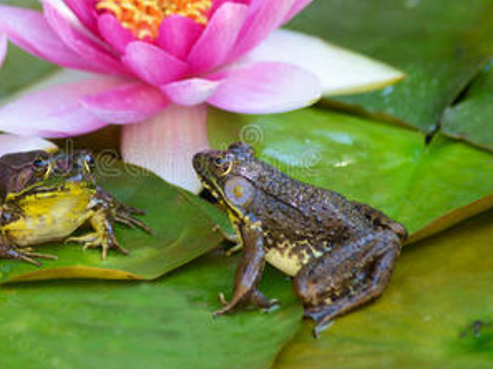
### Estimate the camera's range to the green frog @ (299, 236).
0.343 metres

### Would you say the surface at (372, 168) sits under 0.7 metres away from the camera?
yes

